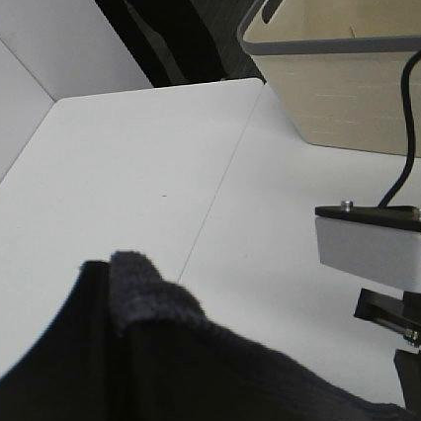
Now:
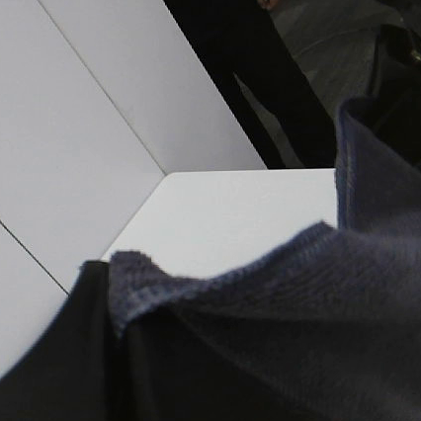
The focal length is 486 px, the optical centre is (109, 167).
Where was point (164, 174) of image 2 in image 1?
[53, 101]
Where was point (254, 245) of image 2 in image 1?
[139, 161]
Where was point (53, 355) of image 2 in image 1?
on the gripper
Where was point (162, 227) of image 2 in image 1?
[55, 153]
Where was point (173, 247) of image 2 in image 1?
[66, 171]
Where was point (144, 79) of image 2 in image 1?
[24, 3]
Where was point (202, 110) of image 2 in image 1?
[86, 33]
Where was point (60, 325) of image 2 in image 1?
on the gripper
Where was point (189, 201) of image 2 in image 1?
[79, 125]
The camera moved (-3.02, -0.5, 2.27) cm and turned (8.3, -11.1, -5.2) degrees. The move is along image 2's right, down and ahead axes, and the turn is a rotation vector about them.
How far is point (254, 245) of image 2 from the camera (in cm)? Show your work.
In image 1: (139, 161)
Lens distortion: small
Without the rotation = (139, 161) rotated by (-8.3, 11.1, 5.2) degrees = (234, 240)
Disparity in x = 234 - 254 = -20 px
Pixels from centre = 234 - 109 = 125 px
Depth = (focal length × move right - pixels from centre × move ahead) / disparity = (486 × (-3.02) - 125 × 2.27) / (-20) = (-1467.72 - 283.75) / (-20) = -1751.47 / (-20) = 87.6 cm
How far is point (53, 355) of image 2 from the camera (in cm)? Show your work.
In image 1: it moves with the camera, so can't triangulate
Depth ≈ 7.7 cm
